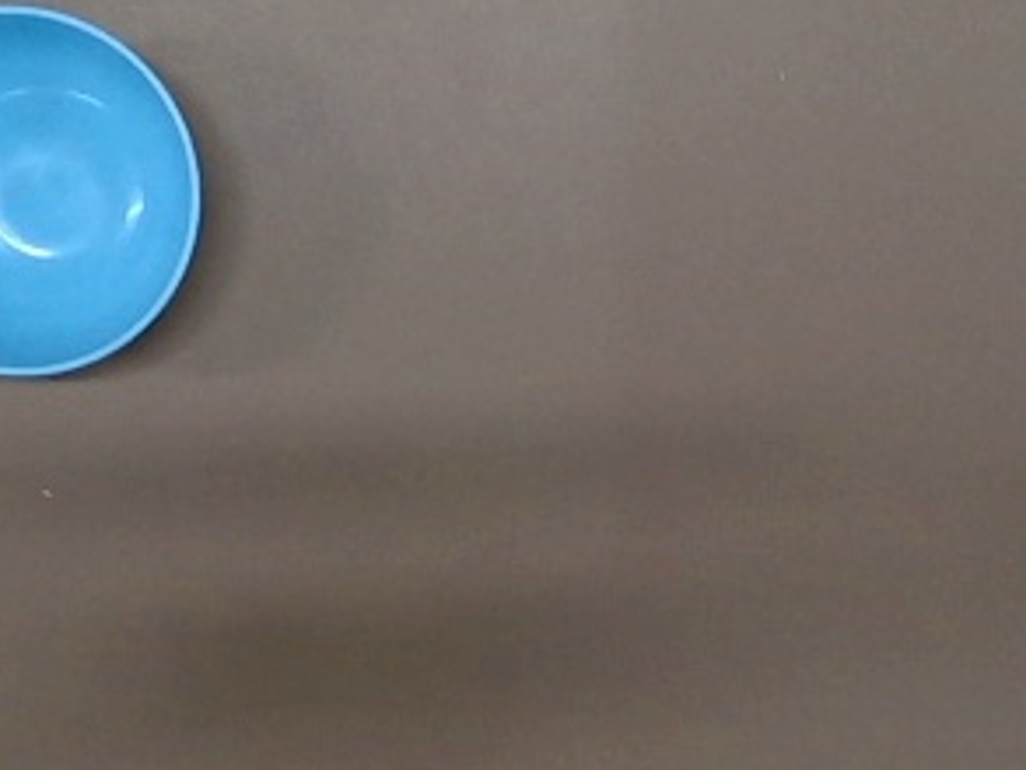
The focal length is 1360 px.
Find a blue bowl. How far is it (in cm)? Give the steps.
Position in the image: (15, 159)
Edge pixels: (15, 8), (15, 372)
Size in the image = 372 − 8 = 364 px
Real size ≈ 13.6 cm
Depth = focal length × real size ÷ size in the image = 1360 × 13.6 ÷ 364 = 50.8 cm
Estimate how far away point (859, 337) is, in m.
0.56
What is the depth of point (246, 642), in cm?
57.8
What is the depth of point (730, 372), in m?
0.56
